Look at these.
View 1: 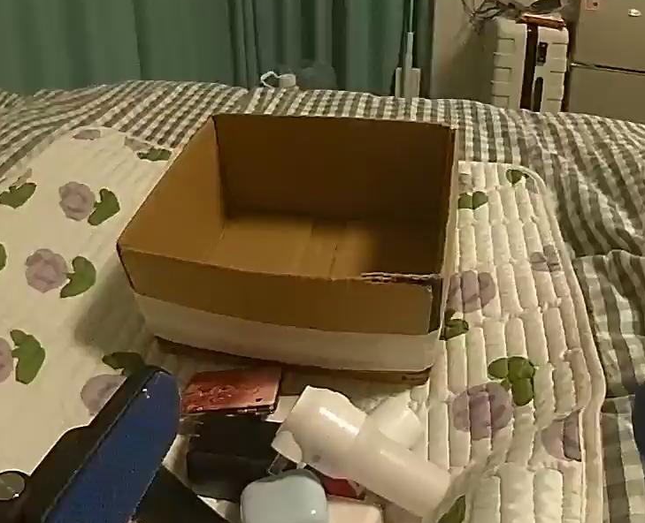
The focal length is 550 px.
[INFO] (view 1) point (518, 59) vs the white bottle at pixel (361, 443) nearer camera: white bottle at pixel (361, 443)
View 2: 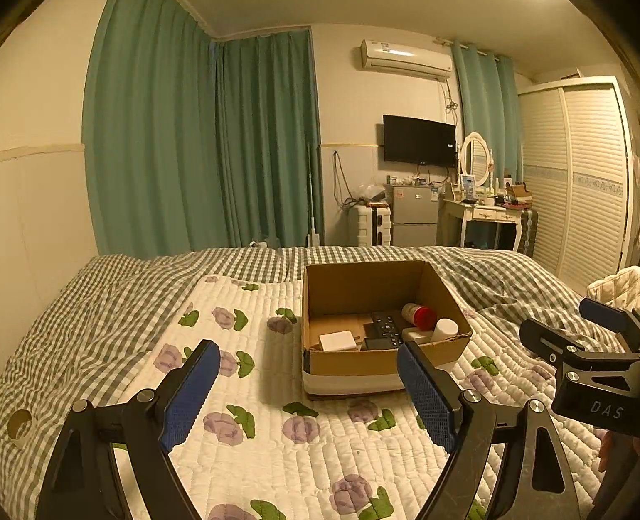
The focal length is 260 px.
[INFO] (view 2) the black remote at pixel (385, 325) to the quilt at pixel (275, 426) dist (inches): 10.0
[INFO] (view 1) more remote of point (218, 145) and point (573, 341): point (218, 145)
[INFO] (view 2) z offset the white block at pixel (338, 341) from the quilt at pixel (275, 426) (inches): 5.5
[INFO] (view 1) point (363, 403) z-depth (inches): 15.1
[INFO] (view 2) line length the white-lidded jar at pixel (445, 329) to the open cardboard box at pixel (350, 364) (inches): 5.4
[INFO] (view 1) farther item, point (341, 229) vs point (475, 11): point (475, 11)
